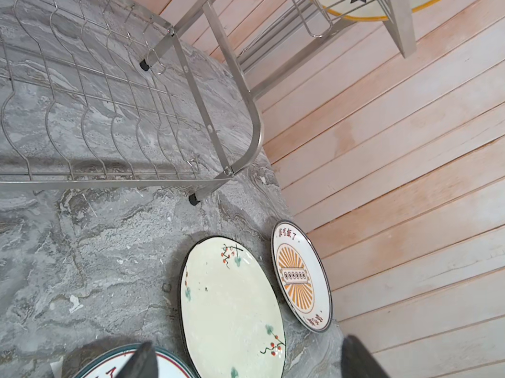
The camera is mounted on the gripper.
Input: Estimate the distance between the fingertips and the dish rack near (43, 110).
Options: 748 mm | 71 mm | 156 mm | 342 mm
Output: 342 mm
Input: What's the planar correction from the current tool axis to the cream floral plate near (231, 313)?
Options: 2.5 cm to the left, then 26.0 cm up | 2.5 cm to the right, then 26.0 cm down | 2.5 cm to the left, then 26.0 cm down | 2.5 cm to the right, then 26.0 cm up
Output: 2.5 cm to the left, then 26.0 cm down
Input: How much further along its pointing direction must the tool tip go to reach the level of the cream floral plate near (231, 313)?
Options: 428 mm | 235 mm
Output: 235 mm
